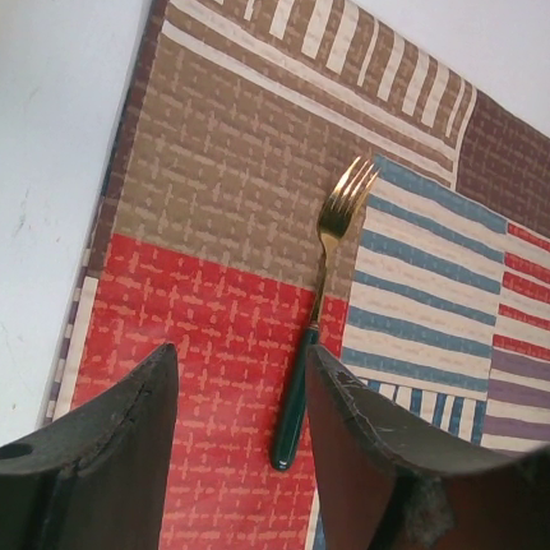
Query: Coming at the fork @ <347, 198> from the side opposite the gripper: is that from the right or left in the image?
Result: Right.
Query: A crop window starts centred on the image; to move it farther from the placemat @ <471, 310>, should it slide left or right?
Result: Left.
